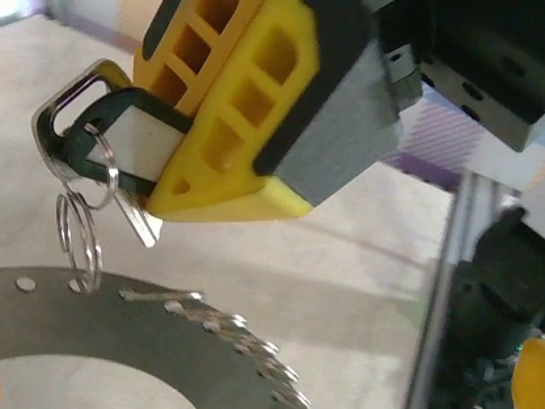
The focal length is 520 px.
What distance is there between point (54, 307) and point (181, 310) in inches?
1.11

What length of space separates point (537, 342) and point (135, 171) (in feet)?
0.28

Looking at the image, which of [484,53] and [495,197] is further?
[495,197]

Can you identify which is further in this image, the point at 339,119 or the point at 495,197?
the point at 495,197

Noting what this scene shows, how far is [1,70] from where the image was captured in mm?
673

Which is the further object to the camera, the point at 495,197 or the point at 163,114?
the point at 495,197

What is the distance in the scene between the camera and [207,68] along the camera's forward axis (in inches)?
4.38

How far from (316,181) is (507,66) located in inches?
1.91

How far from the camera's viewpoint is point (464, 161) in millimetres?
756

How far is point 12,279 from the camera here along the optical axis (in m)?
0.11

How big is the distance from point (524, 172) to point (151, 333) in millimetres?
723

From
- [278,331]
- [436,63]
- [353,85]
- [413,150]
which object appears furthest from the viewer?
[413,150]

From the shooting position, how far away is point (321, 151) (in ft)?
0.37

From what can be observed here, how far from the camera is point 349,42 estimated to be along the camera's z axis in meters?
0.09

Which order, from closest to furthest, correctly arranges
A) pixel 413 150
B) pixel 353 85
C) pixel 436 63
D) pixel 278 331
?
pixel 353 85 → pixel 436 63 → pixel 278 331 → pixel 413 150

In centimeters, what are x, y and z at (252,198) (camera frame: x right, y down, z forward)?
(-0.4, -0.1, 11.1)

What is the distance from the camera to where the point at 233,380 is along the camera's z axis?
0.14 m

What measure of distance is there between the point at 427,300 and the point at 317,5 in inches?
19.07

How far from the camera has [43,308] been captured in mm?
114

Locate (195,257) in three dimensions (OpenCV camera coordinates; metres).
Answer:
(-0.075, 0.051, 0.502)

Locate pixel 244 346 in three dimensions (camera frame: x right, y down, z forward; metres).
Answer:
(-0.007, 0.035, 0.128)

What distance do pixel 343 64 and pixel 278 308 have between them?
40.2cm

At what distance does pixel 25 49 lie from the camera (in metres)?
0.73
